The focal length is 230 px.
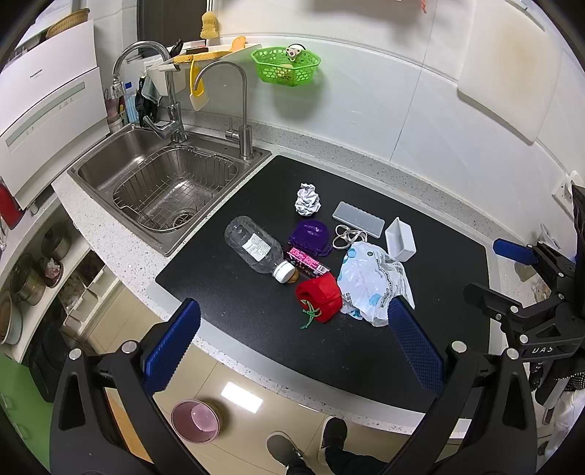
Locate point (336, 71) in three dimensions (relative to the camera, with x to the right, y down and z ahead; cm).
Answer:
(10.5, -38.5, 41.4)

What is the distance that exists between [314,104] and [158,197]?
552mm

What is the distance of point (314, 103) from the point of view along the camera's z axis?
50.0cm

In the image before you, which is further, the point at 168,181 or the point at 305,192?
the point at 168,181

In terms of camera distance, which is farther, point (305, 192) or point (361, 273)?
point (305, 192)

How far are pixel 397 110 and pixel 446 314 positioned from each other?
1.481 ft

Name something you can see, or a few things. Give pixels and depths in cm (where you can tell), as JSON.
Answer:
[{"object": "clear ribbed lid", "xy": [358, 218]}, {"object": "red pouch", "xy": [320, 297], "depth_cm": 30.4}, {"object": "clear plastic bottle", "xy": [256, 249]}, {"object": "pink wrapper", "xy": [307, 260], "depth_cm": 36.8}, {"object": "white plastic bag", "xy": [373, 283], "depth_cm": 30.5}, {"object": "steel sink", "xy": [161, 183], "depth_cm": 64.0}]

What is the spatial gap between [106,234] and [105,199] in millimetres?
152

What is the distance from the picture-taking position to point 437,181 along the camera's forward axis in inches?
19.08

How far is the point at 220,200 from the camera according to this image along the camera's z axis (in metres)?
0.469

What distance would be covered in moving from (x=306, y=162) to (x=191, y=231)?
13.92 inches

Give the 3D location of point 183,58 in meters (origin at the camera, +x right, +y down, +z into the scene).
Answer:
(-0.239, -0.394, 0.338)

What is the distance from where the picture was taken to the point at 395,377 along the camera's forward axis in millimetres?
270

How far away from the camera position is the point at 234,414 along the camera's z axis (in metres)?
0.785

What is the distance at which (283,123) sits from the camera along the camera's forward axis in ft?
1.919

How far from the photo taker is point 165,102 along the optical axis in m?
0.686

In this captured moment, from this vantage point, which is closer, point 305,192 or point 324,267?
point 324,267

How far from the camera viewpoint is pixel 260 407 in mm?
827
